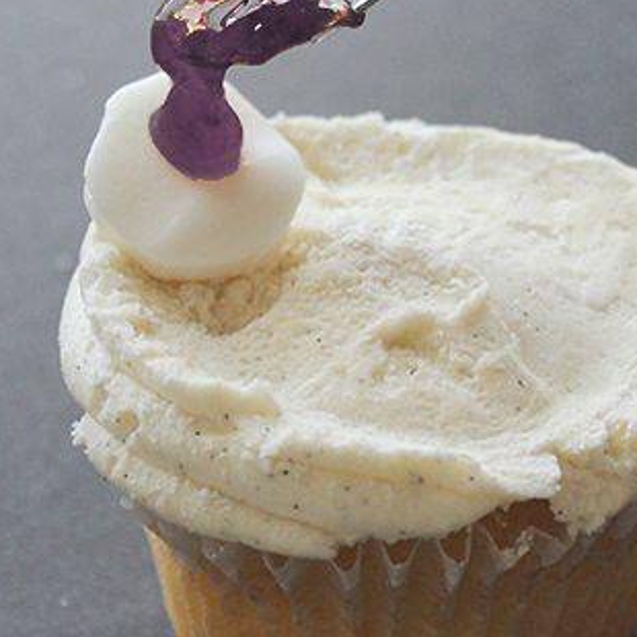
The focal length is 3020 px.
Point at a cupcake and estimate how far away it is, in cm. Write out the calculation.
Location: (401, 416)
Opposite edges: (93, 151), (635, 619)
Span in the image = sqrt((635 - 93)^2 + (619 - 151)^2) = 716 px
Physical span: about 7.5 cm
Depth = focal length * physical span / span in the image = 3020 * 7.5 / 716 = 31.6 cm
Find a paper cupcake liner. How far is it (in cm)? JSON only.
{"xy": [418, 633], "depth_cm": 31.6}
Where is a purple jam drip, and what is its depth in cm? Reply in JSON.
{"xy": [220, 50], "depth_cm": 30.8}
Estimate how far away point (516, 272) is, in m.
0.322
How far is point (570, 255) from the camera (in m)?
0.332
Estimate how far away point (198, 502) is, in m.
0.302
